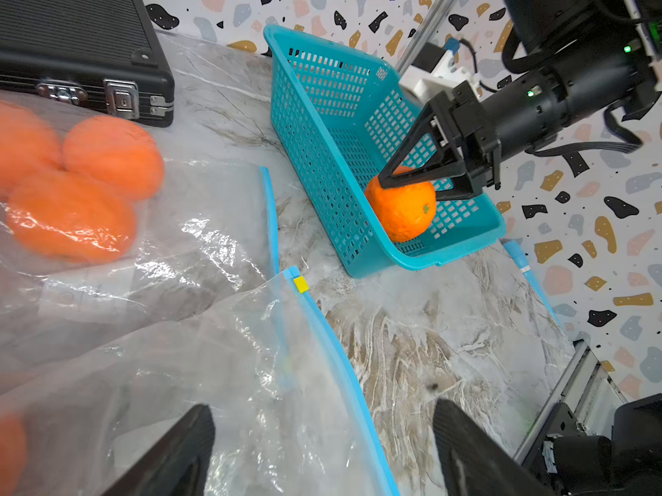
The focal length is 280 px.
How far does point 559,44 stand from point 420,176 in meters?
0.135

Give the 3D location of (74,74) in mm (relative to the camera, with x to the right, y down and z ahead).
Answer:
(-229, -145, 247)

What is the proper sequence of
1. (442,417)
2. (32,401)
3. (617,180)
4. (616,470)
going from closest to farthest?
(442,417)
(32,401)
(616,470)
(617,180)

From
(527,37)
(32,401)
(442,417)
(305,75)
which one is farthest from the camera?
(305,75)

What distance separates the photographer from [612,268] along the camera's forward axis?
526mm

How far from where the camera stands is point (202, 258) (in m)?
0.274

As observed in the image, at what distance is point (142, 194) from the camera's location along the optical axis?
23.5cm

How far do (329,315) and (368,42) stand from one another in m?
0.627

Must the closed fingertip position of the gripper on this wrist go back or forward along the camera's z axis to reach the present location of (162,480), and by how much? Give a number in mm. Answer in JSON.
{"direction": "back", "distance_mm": 30}

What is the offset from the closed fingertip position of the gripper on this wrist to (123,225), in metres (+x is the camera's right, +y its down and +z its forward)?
(-0.153, -0.069, 0.110)

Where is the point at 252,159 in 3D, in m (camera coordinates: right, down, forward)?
(-0.107, -0.111, 0.375)

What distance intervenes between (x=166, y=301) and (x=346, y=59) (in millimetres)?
414

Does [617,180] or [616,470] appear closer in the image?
[616,470]

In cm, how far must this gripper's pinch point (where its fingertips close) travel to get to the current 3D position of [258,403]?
17.0

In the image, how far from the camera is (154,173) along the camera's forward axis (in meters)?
0.245

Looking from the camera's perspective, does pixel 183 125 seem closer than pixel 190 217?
No

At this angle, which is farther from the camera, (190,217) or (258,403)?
(190,217)

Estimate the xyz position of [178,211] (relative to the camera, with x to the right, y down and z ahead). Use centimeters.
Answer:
(-15.9, -3.4, 28.5)

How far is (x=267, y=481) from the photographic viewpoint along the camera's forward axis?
0.211m

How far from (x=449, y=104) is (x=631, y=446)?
1.199 ft

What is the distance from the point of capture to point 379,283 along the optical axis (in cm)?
37.6

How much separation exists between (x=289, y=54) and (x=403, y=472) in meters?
0.483

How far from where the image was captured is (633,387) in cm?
52.0

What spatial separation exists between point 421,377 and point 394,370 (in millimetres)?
40

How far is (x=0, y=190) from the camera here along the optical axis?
0.165 metres

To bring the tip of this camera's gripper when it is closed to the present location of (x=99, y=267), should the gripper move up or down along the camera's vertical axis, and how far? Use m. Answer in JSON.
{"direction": "up", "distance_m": 0.039}

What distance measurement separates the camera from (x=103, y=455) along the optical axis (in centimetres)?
17.6
